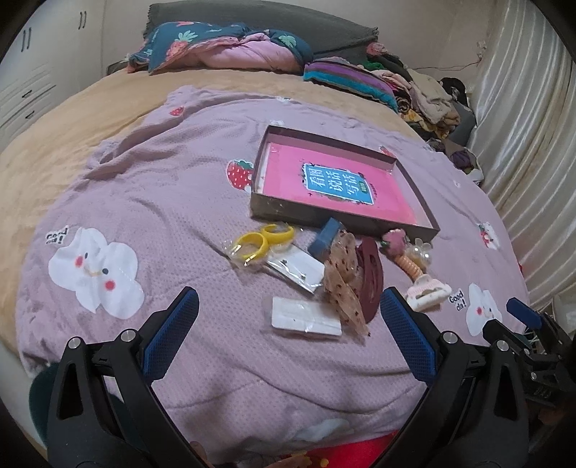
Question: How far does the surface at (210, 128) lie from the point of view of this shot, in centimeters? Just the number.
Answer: 39.1

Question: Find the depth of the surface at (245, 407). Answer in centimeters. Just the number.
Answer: 14.5

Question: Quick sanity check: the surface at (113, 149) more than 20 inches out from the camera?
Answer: no

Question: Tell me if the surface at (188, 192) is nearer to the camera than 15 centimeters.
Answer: no

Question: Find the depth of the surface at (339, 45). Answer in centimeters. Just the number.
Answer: 145.4

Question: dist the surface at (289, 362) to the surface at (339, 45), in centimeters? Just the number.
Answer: 224.1

